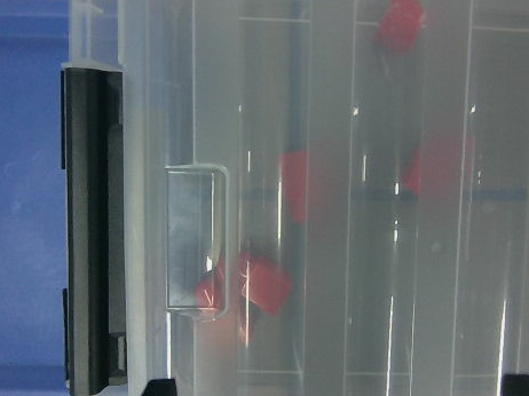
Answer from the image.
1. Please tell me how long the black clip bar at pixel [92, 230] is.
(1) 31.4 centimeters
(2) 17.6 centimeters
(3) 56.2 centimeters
2
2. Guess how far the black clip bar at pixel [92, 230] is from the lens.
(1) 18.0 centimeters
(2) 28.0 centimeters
2
